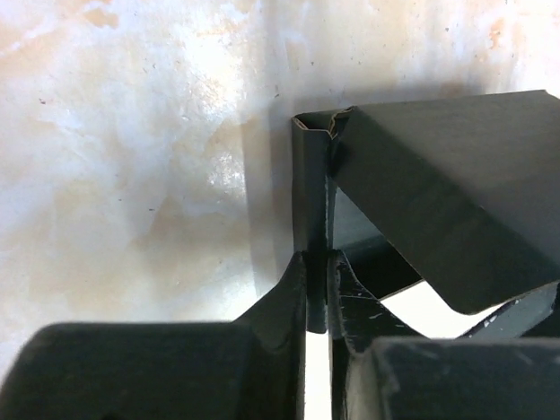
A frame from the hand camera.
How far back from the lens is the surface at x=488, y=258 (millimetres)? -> 92
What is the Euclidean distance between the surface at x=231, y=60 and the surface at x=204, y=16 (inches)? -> 0.6
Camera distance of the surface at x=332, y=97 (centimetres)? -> 14.9
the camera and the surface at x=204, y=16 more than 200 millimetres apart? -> no
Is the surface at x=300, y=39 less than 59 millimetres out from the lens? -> no
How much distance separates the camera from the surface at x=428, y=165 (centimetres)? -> 10.9
